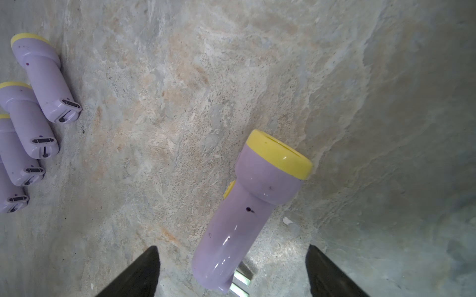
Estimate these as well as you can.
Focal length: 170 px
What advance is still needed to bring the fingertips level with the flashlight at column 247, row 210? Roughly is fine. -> 2 cm.
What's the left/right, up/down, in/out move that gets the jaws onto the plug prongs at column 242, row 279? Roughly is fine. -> Right: 1 cm; down: 7 cm; forward: 3 cm.
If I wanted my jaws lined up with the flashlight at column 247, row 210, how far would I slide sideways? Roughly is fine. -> Right: 1 cm.
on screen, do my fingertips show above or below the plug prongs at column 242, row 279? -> Above.
